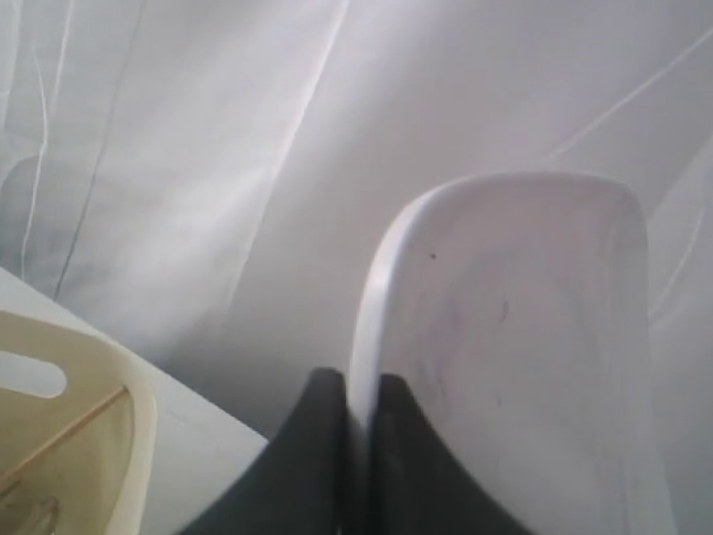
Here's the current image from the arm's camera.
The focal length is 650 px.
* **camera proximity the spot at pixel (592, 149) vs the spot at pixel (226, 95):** The spot at pixel (592, 149).
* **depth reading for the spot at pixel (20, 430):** 37.5 centimeters.
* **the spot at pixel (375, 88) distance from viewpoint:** 45.7 centimeters.
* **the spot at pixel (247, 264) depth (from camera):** 56.2 centimeters.
